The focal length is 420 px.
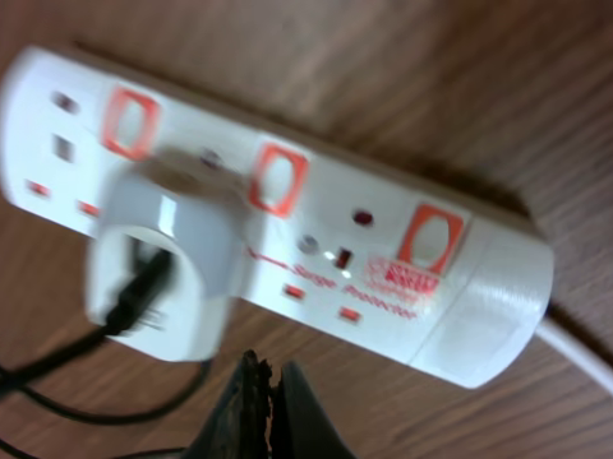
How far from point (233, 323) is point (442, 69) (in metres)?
0.144

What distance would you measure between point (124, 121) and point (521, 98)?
0.426ft

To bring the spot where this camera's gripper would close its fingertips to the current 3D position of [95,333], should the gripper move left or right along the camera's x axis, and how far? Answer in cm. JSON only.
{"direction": "left", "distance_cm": 4.3}

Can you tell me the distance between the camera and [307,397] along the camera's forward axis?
0.074 metres

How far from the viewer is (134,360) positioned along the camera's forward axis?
0.760 feet

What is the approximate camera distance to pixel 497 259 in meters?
0.138

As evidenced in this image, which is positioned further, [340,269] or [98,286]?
[340,269]

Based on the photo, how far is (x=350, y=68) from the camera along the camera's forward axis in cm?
13.9

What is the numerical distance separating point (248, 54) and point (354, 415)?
0.183 metres

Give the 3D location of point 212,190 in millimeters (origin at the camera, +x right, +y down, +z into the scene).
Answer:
(-28, -11, 120)

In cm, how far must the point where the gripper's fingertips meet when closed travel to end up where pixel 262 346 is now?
11.7

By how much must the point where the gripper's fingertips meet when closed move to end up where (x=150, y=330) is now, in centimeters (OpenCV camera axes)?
(-4.4, -0.1, 3.7)

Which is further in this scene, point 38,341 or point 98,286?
point 38,341

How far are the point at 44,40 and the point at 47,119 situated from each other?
38 millimetres

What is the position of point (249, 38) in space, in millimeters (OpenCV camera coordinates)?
(-19, -65, 139)

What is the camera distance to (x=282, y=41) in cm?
13.8

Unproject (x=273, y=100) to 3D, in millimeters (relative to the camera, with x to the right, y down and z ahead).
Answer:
(-12, -47, 148)

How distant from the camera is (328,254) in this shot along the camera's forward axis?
0.474 ft

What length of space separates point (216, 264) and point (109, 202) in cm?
3.6

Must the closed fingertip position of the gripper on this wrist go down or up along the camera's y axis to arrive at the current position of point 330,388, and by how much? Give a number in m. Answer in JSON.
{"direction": "down", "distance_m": 0.047}

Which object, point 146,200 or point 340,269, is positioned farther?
point 340,269

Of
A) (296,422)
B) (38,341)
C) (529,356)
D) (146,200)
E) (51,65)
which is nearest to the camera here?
(296,422)

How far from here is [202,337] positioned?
13.3 cm

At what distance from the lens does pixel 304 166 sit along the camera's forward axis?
0.136m

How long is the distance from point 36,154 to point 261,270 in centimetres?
9.3

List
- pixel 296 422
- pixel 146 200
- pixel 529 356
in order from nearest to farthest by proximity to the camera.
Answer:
1. pixel 296 422
2. pixel 146 200
3. pixel 529 356

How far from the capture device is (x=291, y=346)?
205 millimetres
